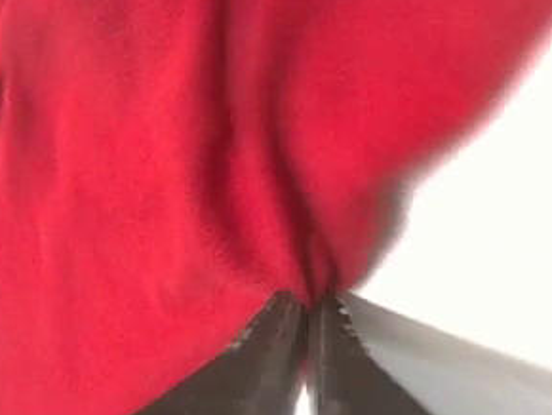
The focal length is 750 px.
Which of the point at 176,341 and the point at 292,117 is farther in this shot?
the point at 176,341

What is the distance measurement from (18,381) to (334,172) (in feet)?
0.614

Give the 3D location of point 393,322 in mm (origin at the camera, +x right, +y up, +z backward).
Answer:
(22, -22, -139)

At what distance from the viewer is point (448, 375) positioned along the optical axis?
13.3 centimetres

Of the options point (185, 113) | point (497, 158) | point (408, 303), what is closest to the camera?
point (497, 158)

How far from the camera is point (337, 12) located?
13.1 centimetres

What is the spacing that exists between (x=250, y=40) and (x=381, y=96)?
0.034 m

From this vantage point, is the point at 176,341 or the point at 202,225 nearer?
the point at 202,225

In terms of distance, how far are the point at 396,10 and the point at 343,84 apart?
1.7 cm

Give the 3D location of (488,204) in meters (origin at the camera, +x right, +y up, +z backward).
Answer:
(0.034, 0.000, -0.119)

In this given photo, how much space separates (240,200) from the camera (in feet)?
0.526

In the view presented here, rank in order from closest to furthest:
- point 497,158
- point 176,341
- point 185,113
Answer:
point 497,158 → point 185,113 → point 176,341

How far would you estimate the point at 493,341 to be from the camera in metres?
0.124

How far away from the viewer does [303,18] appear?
0.448ft

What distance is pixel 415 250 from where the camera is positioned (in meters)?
0.132

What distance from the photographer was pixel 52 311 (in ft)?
0.792

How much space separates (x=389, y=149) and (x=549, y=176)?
3.0 centimetres

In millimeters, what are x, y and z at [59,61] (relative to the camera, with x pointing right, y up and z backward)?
(-57, 38, -203)

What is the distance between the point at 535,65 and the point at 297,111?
49 mm

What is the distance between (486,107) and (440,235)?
0.079ft

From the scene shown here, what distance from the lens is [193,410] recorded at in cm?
8.7

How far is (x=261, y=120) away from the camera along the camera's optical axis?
5.91 inches

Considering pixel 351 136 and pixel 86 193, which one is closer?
pixel 351 136
